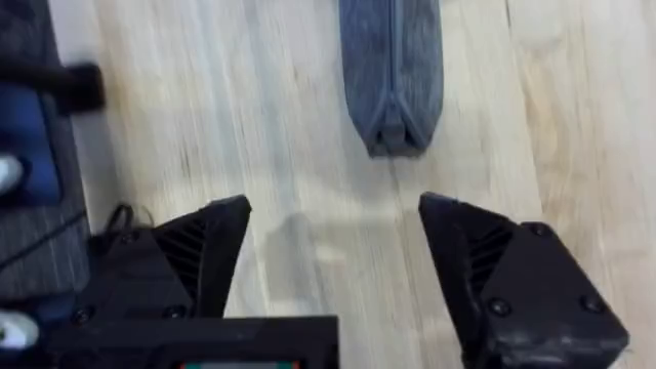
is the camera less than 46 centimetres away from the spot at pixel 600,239 Yes
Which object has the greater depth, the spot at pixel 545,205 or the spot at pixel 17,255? The spot at pixel 17,255
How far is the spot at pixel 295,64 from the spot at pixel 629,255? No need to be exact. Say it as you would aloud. Thirty-seven centimetres
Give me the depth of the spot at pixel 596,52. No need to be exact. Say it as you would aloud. Thirty-five centimetres
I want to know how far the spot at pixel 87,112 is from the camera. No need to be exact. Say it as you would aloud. Thirty-eight centimetres
